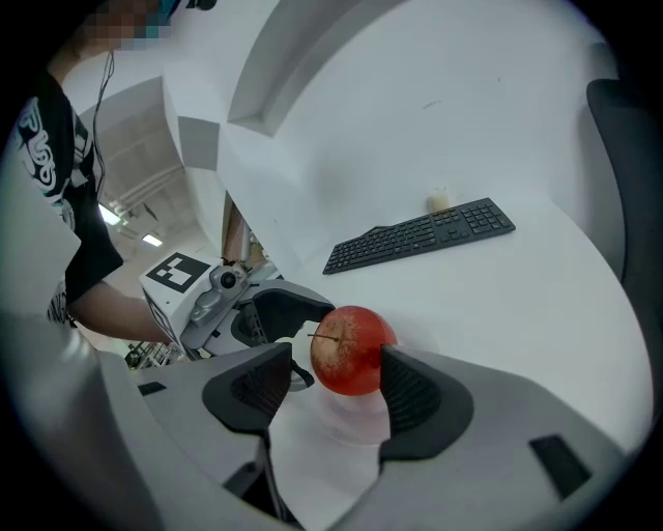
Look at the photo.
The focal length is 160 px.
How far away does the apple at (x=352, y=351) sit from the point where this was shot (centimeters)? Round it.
Around 10 cm.
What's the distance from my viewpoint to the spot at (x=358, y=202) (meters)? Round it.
It's 0.55 m away.
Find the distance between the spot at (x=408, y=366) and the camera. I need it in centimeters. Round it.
Estimated at 6 cm.
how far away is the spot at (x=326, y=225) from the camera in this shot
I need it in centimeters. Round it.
Around 74 cm.
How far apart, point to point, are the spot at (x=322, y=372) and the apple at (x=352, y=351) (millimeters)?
approx 31 mm
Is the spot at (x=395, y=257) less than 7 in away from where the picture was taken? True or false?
false
